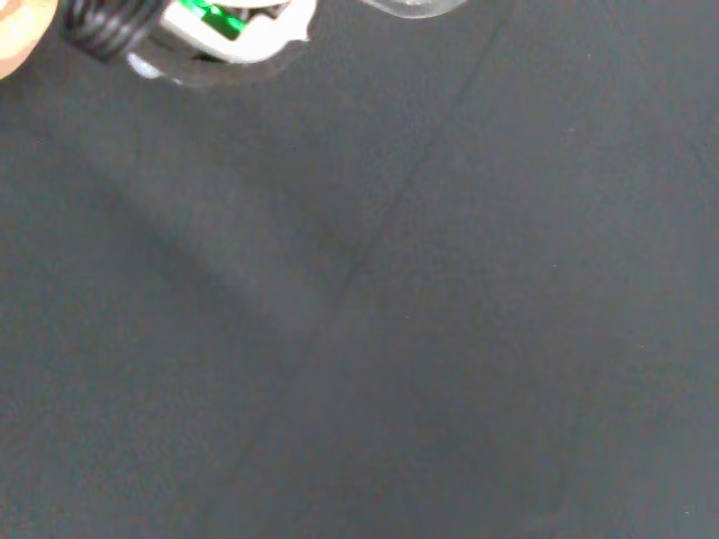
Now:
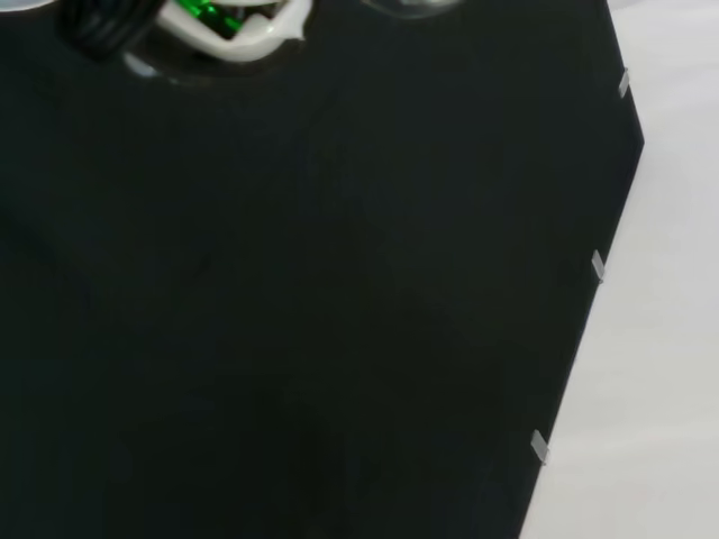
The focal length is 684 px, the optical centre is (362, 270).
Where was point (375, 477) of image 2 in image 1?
[568, 501]
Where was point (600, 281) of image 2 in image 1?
out of view
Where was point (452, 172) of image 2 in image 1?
[606, 157]
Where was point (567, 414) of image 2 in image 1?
out of view
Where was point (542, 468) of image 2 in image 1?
out of view
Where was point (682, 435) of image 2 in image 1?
out of view
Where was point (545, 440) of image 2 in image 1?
out of view
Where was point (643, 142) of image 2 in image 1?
out of view
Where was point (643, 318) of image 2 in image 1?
out of view
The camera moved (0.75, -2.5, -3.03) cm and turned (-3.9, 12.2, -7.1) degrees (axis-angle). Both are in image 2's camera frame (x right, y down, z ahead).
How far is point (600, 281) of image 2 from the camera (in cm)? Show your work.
In image 1: out of view, so can't triangulate
Depth by eye ~ 88.5 cm
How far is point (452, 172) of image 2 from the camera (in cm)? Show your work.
In image 1: (606, 157)
Lens distortion: small
With the camera's turn undone = (606, 157) rotated by (3.9, -12.2, 7.1) degrees = (468, 137)
Parallax in y = 137 - 172 = -35 px
Pixels from centre = 137 - 270 = -133 px
Depth = (focal length * move down - pixels from centre * move ahead) / parallax = (684 * (-2.5) - (-133) * (-3.03)) / (-35) = (-1710 - 402.99) / (-35) = -2112.99 / (-35) = 60.4 cm
